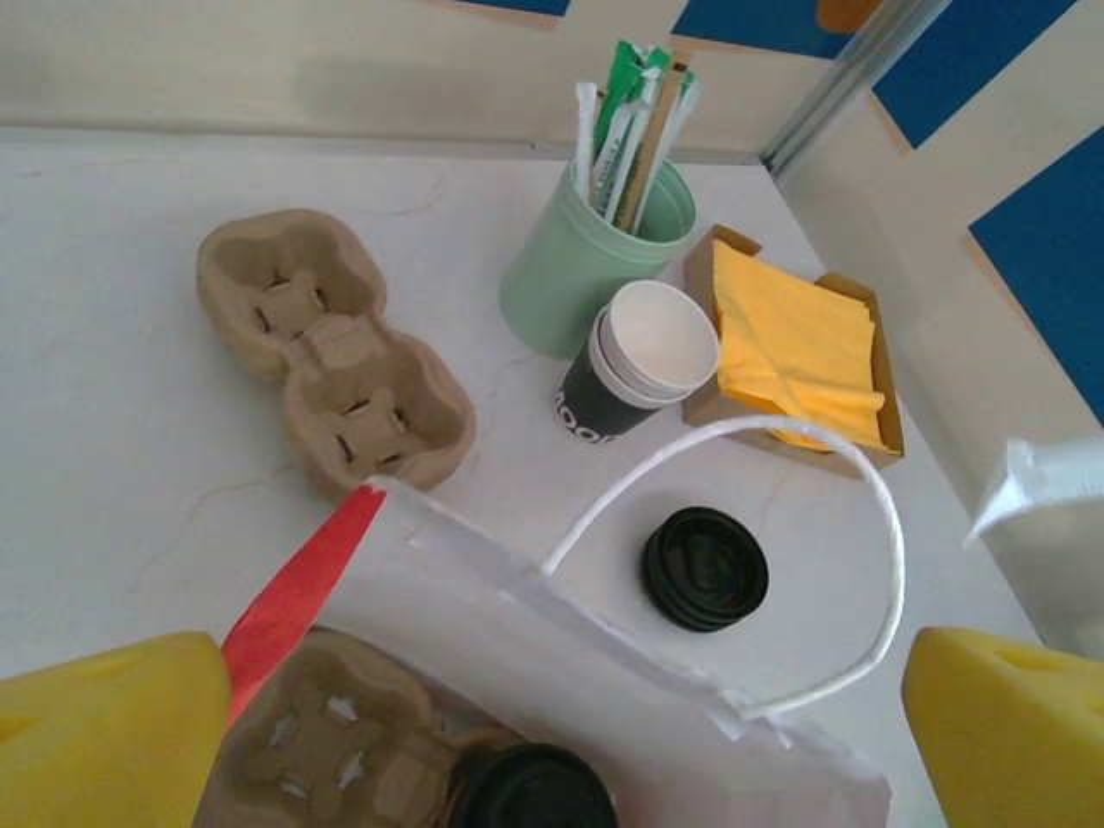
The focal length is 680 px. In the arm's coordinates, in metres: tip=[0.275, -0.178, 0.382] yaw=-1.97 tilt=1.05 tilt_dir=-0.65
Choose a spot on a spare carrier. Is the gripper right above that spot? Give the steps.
Spare carrier: at (337, 345)
Where the gripper would land: (309, 783)
Error right in the image ≈ -0.033 m (as if seen from straight overhead; perspective puts the point's pixel right of the landing spot)
Error up in the image ≈ 0.239 m
Image right, in the arm's axes = (cos(yaw), sin(yaw)) = (cos(-1.97), sin(-1.97)) = (-0.389, -0.921)
Image up, in the arm's axes = (-sin(yaw), cos(yaw)) = (0.921, -0.389)
Move = error right · image right + error up · image up = -0.033 · (-0.389, -0.921) + 0.239 · (0.921, -0.389) = (0.233, -0.063) m
Target = tip + move = (0.275, -0.178) + (0.233, -0.063) = (0.508, -0.241) m
Distance to move = √(0.233² + (-0.063)²) = 0.241 m
Lined up (within 0.02 m)? 0.241 ≥ 0.02, so no
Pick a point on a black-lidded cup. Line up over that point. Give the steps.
Black-lidded cup: at (526, 792)
Where the gripper would land: (309, 783)
Error right in the image ≈ 0.091 m
Error up in the image ≈ -0.006 m
Image right, in the arm's axes = (cos(yaw), sin(yaw)) = (cos(-1.97), sin(-1.97)) = (-0.389, -0.921)
Image up, in the arm's axes = (-sin(yaw), cos(yaw)) = (0.921, -0.389)
Move = error right · image right + error up · image up = 0.091 · (-0.389, -0.921) + (-0.006) · (0.921, -0.389) = (-0.041, -0.081) m
Target = tip + move = (0.275, -0.178) + (-0.041, -0.081) = (0.234, -0.259) m
Distance to move = √((-0.041)² + (-0.081)²) = 0.091 m
Lined up to begin with (within 0.02 m)? 0.091 ≥ 0.02, so no
